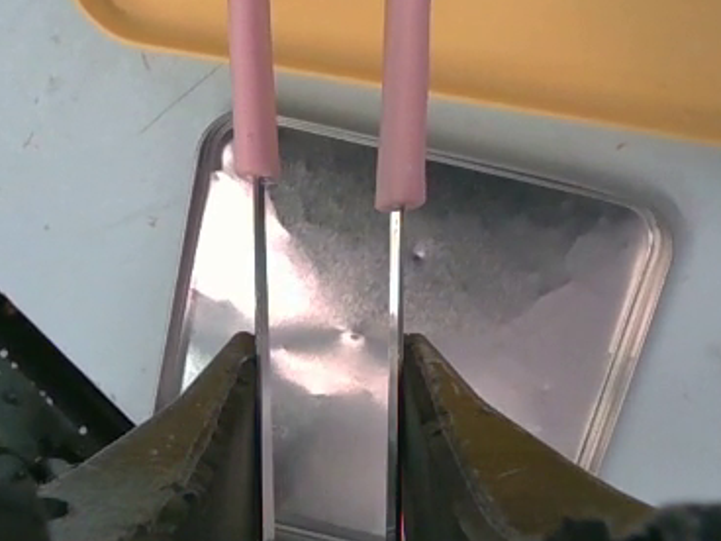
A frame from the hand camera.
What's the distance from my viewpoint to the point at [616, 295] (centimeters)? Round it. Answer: Approximately 34 cm.
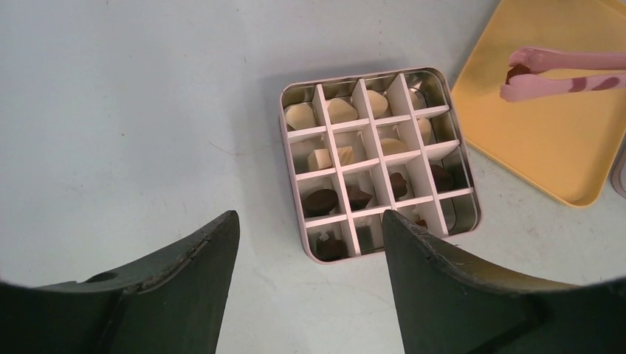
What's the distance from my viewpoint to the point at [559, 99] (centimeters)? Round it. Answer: Approximately 41 cm.
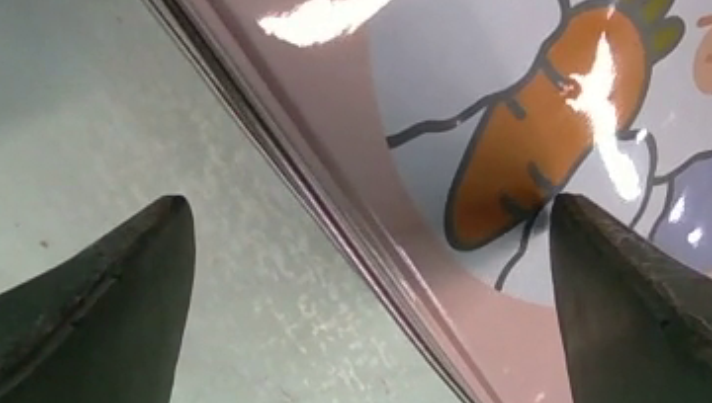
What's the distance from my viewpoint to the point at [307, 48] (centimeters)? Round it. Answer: Approximately 12 cm.
